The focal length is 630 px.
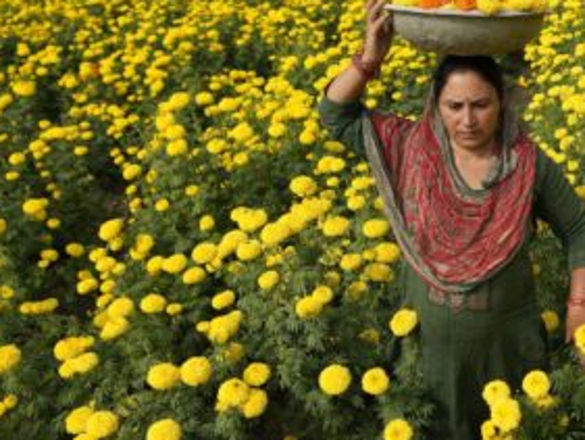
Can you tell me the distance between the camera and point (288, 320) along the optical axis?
245 centimetres

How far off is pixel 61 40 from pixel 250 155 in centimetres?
433

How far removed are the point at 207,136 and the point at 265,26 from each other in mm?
2799

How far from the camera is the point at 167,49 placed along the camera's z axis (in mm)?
6869

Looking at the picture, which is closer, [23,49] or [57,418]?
[57,418]

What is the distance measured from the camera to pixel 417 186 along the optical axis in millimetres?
2186

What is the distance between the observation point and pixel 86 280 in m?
3.78

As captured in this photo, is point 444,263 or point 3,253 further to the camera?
point 3,253

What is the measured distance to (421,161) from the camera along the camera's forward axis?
7.19ft

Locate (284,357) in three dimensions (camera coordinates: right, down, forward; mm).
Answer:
(-15, 504, 2357)

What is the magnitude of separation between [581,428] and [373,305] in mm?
952

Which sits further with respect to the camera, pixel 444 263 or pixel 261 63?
pixel 261 63

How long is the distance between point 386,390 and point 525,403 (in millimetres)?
492

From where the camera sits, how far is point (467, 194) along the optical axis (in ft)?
6.93

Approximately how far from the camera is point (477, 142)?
206 centimetres

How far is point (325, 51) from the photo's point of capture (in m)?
6.25

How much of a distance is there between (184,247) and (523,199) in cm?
232

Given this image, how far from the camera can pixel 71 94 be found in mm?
6779

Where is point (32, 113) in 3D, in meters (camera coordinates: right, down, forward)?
(-2.28, -0.95, 6.69)

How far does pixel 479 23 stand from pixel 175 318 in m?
2.05

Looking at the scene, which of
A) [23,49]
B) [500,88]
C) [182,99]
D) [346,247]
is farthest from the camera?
[23,49]

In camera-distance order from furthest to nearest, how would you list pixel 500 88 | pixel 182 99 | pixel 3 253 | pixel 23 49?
pixel 23 49 > pixel 182 99 > pixel 3 253 > pixel 500 88

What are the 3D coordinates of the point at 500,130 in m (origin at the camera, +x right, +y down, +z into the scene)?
(0.73, -0.31, 2.13)
